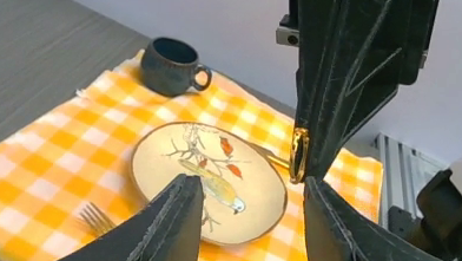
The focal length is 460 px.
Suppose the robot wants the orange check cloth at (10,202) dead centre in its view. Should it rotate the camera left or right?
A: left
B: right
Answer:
A
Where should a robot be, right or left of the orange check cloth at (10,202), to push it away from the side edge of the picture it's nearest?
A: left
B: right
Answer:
A
